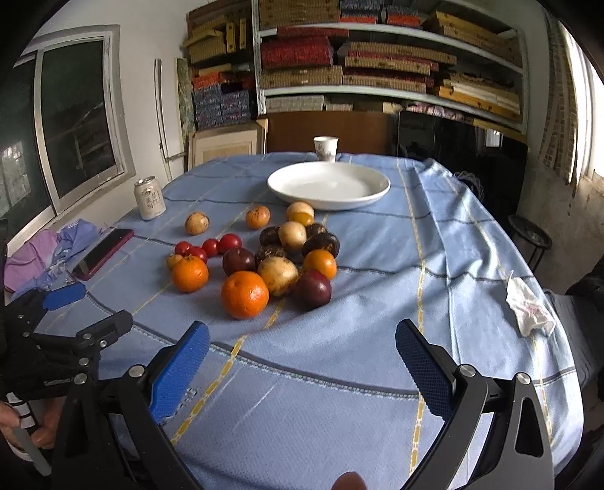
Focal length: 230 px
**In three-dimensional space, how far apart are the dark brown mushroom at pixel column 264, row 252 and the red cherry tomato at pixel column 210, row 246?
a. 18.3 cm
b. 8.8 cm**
b.

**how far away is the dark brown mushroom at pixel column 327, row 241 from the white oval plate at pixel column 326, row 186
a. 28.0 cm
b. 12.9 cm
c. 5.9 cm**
a.

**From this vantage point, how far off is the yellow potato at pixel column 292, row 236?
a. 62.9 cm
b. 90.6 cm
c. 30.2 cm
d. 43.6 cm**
c.

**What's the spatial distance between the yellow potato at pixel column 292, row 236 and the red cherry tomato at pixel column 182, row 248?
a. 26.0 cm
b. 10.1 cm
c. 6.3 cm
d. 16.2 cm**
d.

